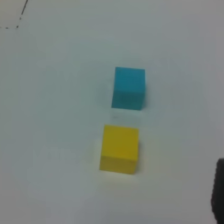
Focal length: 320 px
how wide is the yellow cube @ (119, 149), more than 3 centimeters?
yes
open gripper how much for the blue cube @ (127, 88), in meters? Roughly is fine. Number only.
0.04
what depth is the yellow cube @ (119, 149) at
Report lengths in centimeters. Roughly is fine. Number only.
35
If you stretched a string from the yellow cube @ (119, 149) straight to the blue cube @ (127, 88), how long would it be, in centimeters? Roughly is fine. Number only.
9
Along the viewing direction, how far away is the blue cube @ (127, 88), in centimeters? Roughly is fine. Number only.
40
